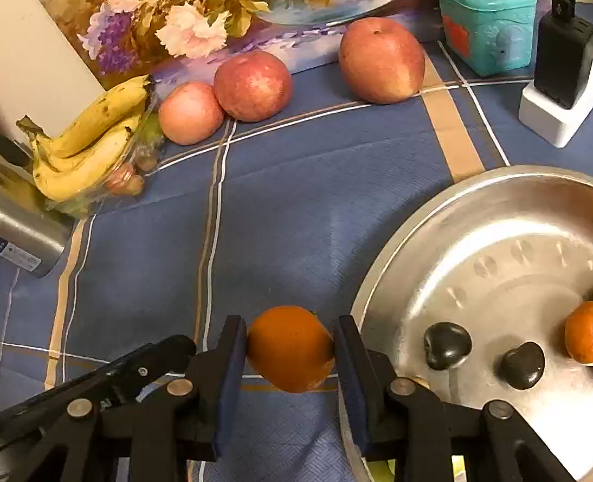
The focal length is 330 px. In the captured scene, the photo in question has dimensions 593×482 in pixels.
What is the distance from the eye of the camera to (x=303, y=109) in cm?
30.3

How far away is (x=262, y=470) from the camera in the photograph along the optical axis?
17.6 centimetres

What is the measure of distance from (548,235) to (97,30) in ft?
1.564

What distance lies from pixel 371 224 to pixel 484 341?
0.352 ft

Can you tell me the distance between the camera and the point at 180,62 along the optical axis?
32.8 cm

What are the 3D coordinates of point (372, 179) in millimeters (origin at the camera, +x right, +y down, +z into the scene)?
(56, -45, 238)

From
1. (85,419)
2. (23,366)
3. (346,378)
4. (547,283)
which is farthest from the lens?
(23,366)

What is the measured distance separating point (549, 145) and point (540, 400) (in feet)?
0.609

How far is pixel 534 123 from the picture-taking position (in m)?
0.200

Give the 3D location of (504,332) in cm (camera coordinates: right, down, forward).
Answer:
(12.3, 5.4, 16.3)

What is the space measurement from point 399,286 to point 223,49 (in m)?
0.306

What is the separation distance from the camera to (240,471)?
0.589ft

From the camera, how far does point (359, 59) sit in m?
0.234

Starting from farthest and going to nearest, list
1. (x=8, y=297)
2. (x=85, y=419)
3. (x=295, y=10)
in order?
(x=8, y=297)
(x=295, y=10)
(x=85, y=419)

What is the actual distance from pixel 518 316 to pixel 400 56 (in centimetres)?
20.6

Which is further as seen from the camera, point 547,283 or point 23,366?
point 23,366

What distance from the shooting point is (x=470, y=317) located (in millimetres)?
175

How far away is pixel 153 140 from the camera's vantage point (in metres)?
0.333

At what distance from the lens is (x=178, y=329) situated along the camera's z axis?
0.246 m

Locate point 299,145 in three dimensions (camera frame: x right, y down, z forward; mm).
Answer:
(3, -83, 281)

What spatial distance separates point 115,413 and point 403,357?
15.6 cm

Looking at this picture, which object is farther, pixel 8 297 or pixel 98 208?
pixel 8 297

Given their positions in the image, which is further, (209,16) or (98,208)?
(98,208)
